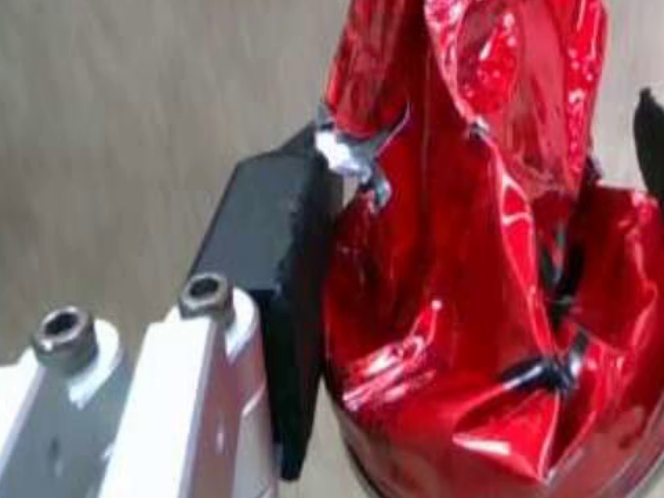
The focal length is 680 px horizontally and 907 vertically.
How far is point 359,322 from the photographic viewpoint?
109 millimetres

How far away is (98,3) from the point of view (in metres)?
0.628

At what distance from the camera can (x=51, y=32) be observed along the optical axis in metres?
0.610

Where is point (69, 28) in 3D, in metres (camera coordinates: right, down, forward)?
(-0.223, -0.145, 0.612)

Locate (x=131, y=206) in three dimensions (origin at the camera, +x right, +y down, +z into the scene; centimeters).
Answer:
(-14.6, -2.6, 53.3)

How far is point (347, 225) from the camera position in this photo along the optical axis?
11.0cm

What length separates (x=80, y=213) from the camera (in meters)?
0.529

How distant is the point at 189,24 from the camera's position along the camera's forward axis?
0.619m

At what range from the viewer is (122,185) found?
0.540 meters

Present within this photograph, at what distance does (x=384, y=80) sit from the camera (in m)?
0.105

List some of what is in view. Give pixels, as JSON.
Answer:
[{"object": "can", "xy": [478, 75]}]
